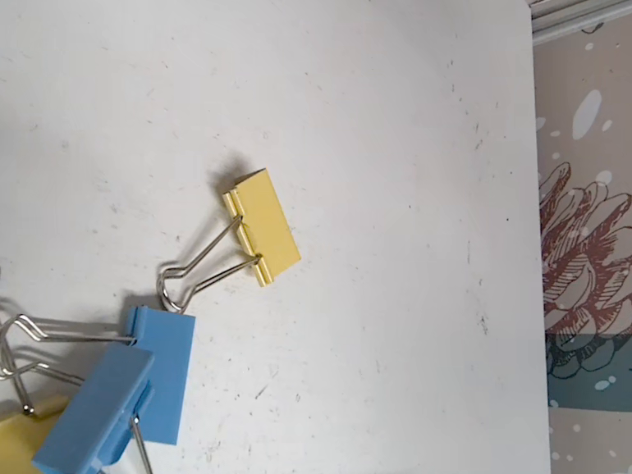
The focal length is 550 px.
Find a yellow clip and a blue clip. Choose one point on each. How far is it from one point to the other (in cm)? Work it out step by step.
Yellow clip: pixel (266, 239), depth: about 28.7 cm
Blue clip: pixel (162, 330), depth: about 23.5 cm
Offset in the image plane: about 5.9 cm
Depth offset = 28.7 - 23.5 = 5.2 cm
Distance = sqrt(offset in the image plane^2 + depth offset^2) = sqrt(5.9^2 + 5.2^2) = 7.9 cm
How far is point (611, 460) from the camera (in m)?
0.658
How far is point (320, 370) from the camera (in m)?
0.334
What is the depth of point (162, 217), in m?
0.259
